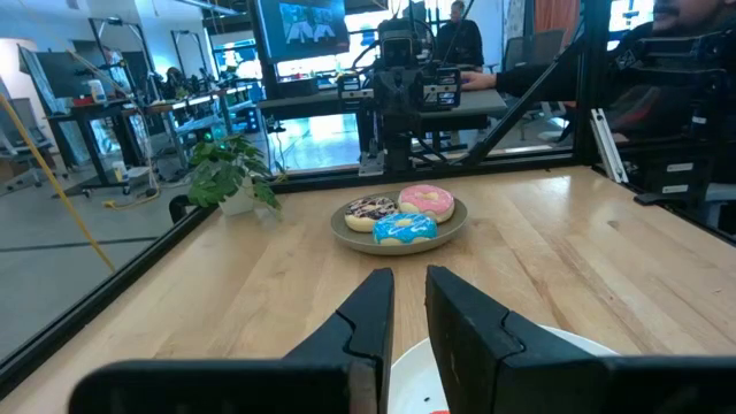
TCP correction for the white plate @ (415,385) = 2.2 cm to the right, 15.8 cm down
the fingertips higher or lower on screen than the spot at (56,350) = higher
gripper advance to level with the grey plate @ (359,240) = 35.2 cm
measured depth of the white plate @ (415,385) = 27.1 cm
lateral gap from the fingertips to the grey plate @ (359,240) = 2.7 cm to the left
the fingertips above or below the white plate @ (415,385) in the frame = above
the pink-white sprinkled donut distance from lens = 51.3 cm
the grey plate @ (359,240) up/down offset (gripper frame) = 15.0 cm down
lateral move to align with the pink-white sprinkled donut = 6.4 cm to the right
